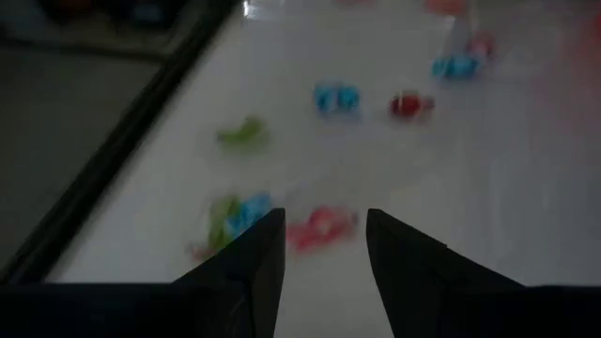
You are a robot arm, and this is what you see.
Figure out the depth difference between the surface at [23, 40] and the closer surface at [253, 179]
In cm, please. Tell me briefly.
By about 185.7cm.
how far the surface at [136, 186] from the surface at [104, 280]
In cm, please. Tell me briefly.
Close to 8.4cm.
Let me know the depth of the surface at [22, 259]. In cm, please. Tell me briefly.
About 23.2cm.
Who's farther from the camera here, the surface at [136, 186] or the surface at [104, 280]? Answer in a sentence.
The surface at [136, 186] is the more distant one.
Where along the depth axis is the surface at [477, 232], counting from the camera? In cm, please. Answer in a sentence.
I'd estimate 21.9cm.
what is distance of the surface at [64, 221] to the camera
In cm, please. Answer in a sentence.
It's about 24.9cm away.
In the actual world, the surface at [64, 221] is how far from the surface at [253, 179]? In cm, please. Tell me briefly.
About 15.9cm.
